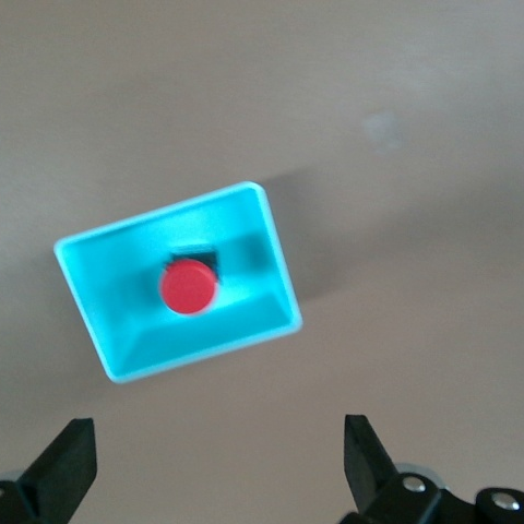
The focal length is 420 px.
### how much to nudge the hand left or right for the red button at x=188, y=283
0.030 metres left.

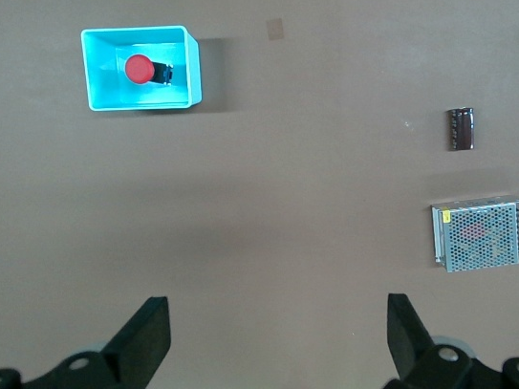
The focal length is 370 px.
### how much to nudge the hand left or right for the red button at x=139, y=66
0.209 metres left.

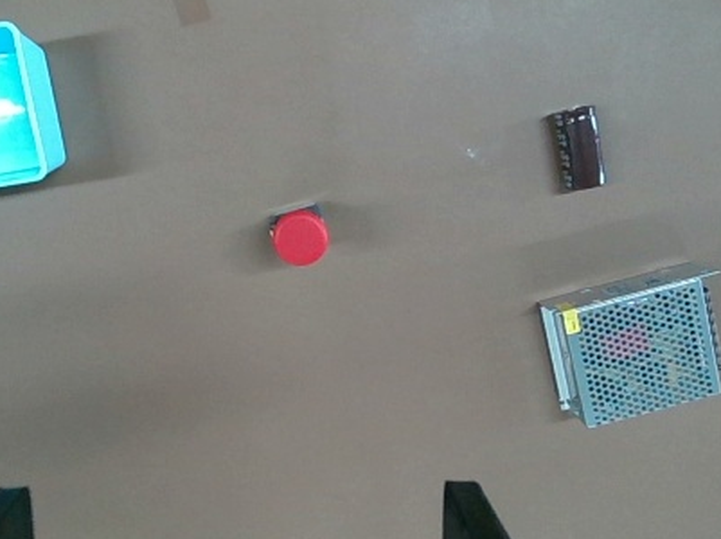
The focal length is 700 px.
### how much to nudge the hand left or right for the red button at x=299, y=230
0.019 metres right.

